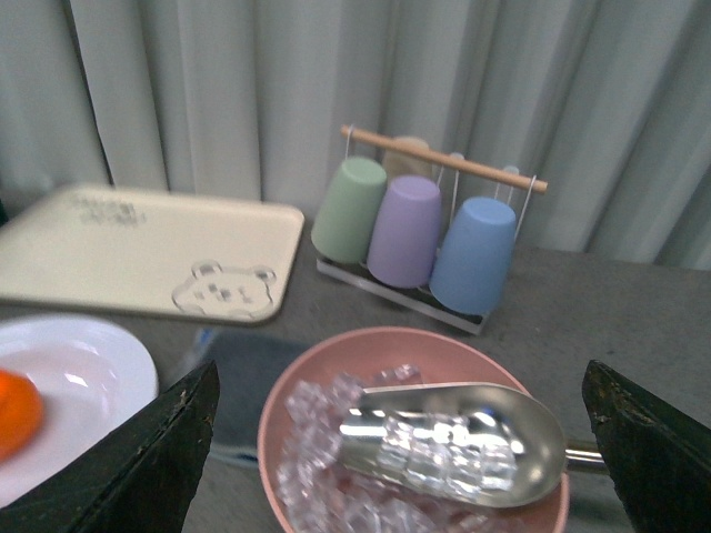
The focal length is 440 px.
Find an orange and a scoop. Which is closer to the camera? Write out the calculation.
Orange: pixel (20, 400), depth ~ 34.6 cm
Scoop: pixel (500, 413), depth ~ 30.6 cm
Depths: 30.6 < 34.6
Closer: scoop
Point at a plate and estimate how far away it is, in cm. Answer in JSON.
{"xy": [92, 372], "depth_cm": 42.1}
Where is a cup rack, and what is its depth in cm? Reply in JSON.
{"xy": [418, 299], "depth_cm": 54.3}
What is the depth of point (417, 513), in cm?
29.2
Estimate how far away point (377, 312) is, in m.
0.543
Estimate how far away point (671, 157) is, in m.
0.630
